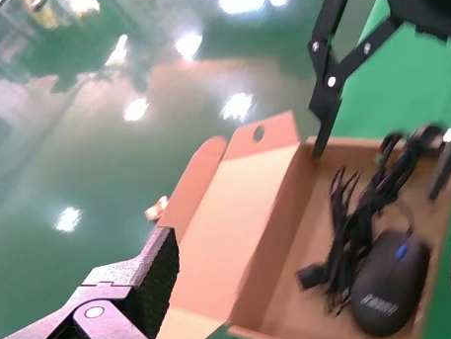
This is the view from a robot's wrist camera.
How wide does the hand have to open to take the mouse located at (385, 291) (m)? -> Somewhere near 0.060 m.
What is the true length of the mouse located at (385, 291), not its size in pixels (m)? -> That's around 0.102 m.
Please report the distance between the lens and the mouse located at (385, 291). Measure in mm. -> The mouse located at (385, 291) sits about 389 mm away.
